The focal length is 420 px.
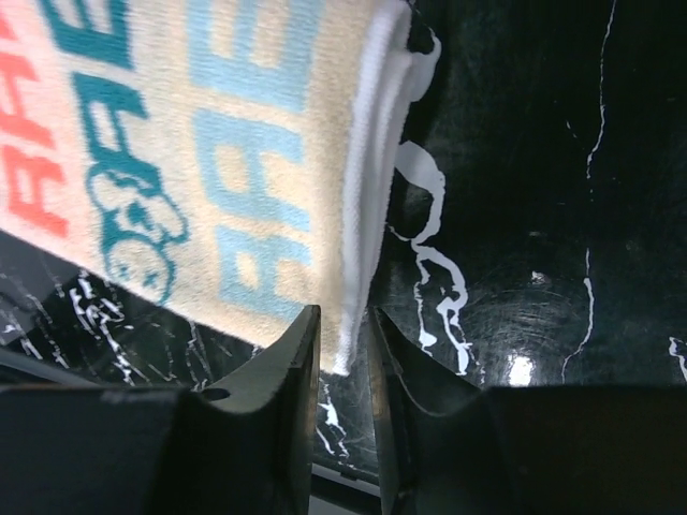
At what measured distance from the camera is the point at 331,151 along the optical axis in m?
0.126

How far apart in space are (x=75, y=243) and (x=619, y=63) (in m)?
0.216

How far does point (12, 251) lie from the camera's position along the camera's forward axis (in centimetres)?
27.5

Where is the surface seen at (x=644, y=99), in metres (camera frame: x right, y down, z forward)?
(0.074, -0.041, 0.104)

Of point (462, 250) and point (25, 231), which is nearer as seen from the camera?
point (462, 250)

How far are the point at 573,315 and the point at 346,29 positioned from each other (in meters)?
0.113

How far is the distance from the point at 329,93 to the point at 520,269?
0.083 meters

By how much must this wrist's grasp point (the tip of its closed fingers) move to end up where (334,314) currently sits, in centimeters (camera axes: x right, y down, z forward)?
(-0.3, 0.0, 0.8)

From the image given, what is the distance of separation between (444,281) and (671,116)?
0.080 meters

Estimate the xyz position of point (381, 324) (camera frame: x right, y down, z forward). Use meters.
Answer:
(0.010, 0.019, 0.126)

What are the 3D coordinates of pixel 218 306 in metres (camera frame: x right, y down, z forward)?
(-0.054, 0.019, 0.176)

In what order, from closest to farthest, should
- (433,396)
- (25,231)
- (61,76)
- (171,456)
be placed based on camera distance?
(171,456), (433,396), (61,76), (25,231)

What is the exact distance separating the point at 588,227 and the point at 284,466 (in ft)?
0.349

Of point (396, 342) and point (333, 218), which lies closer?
point (396, 342)

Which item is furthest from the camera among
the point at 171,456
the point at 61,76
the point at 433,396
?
the point at 61,76

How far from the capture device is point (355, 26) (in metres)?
0.108

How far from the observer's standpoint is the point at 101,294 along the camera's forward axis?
0.255 m

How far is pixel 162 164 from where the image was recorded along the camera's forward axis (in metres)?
0.154

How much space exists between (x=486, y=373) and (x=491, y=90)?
0.105 metres

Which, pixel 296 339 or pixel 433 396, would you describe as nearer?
pixel 433 396

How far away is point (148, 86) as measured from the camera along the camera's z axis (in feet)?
0.459

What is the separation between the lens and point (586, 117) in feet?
0.364

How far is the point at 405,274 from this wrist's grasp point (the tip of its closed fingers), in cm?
2.9

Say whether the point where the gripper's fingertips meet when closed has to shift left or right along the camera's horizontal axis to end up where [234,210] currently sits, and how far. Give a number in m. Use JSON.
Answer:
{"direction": "left", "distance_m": 0.039}

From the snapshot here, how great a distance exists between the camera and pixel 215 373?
0.801 feet

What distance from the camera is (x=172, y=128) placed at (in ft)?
0.473

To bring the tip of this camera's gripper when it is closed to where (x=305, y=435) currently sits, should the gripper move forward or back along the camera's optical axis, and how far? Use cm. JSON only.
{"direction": "back", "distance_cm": 3.2}
